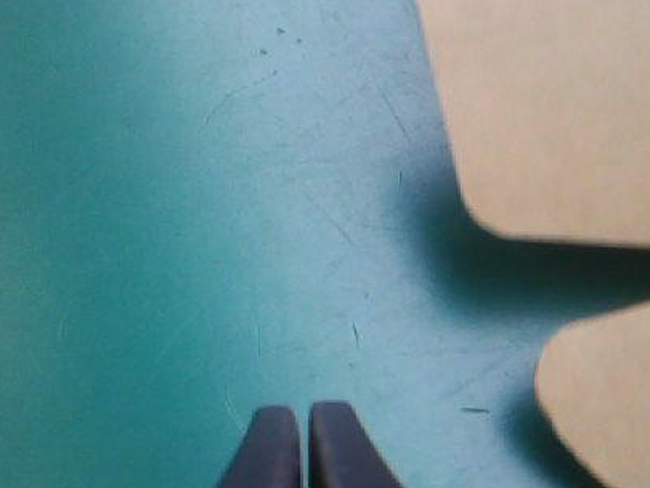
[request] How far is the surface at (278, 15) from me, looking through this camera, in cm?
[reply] 35.3 centimetres
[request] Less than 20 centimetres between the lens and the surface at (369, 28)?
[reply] No
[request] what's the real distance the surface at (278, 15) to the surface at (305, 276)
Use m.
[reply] 0.126 metres
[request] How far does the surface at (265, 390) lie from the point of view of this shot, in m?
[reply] 0.283 metres
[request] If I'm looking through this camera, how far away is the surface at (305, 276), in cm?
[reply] 30.0 centimetres
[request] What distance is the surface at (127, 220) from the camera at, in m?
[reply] 0.313 metres
